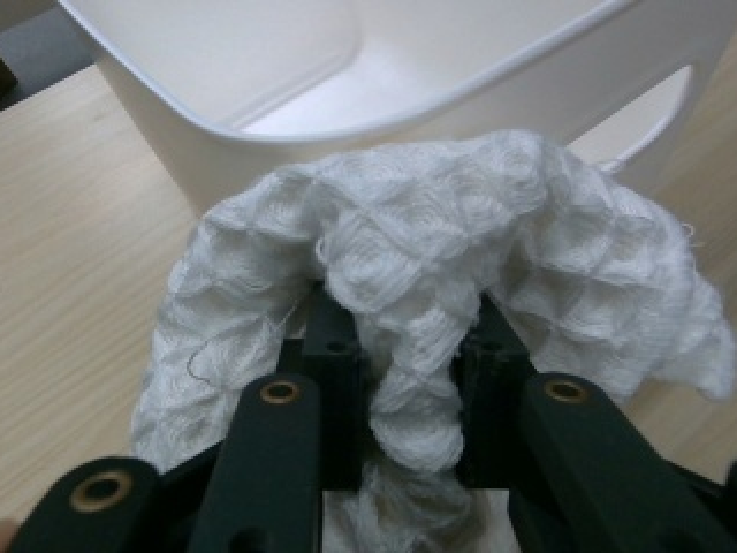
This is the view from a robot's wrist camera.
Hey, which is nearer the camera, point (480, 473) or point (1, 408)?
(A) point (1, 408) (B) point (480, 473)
B
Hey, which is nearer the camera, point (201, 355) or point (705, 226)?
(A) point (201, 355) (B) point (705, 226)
A
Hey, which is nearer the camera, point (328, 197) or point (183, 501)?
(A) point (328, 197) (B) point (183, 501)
B
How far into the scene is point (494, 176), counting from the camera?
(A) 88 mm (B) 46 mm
A
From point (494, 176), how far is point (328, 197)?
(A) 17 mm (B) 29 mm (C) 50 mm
B
